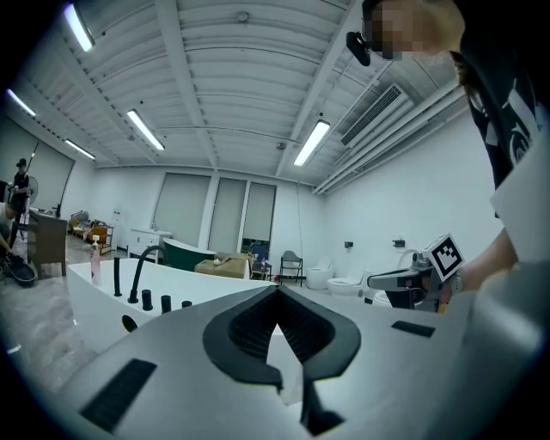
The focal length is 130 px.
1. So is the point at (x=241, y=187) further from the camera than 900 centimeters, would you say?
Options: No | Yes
No
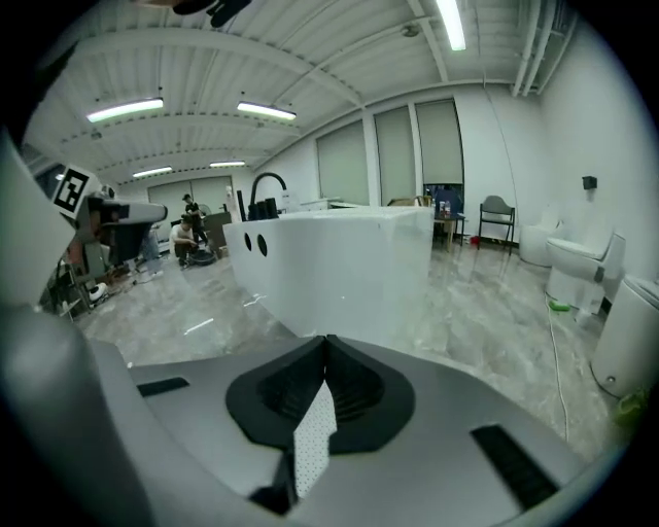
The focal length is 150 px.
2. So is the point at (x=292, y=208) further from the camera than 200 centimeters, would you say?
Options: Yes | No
Yes
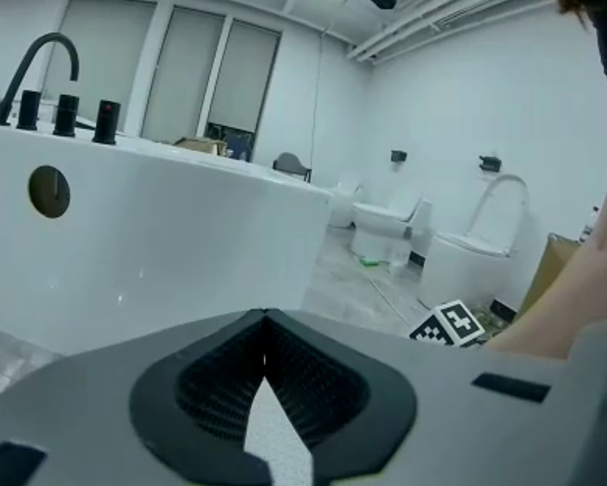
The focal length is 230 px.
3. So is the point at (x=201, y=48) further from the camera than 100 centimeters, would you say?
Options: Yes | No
Yes
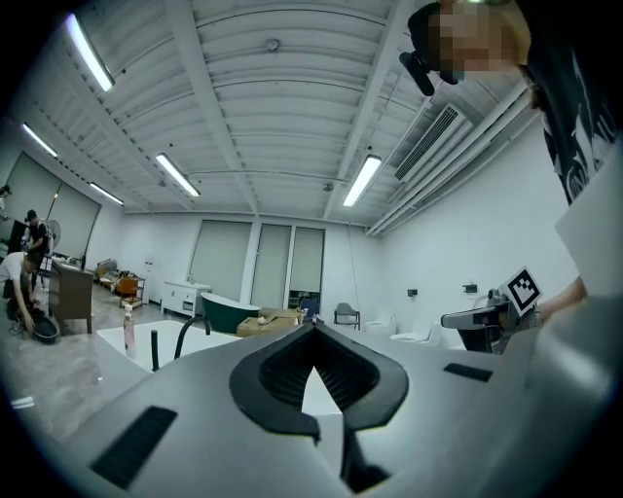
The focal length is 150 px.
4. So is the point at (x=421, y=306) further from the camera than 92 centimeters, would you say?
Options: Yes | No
Yes
